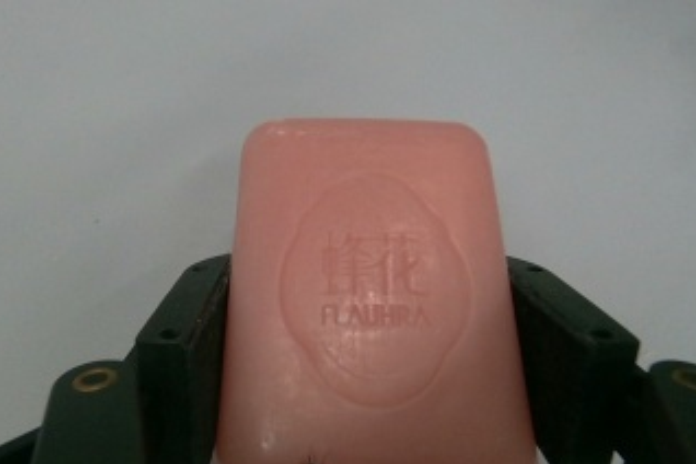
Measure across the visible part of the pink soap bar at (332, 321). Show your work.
True size ≈ 4.9 cm
Endpoints: (228, 321), (513, 321)
Apparent size = 513 - 228 = 285 px
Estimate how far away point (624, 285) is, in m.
0.120
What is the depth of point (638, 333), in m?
0.115
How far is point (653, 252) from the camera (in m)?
0.124
